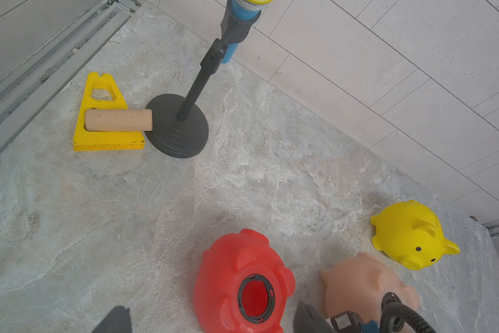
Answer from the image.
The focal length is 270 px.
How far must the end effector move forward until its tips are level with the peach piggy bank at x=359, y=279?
7.7 in
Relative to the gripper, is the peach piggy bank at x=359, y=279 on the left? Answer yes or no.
no
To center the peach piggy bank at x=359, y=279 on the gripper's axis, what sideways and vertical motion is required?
right 7.7 in, down 8.3 in
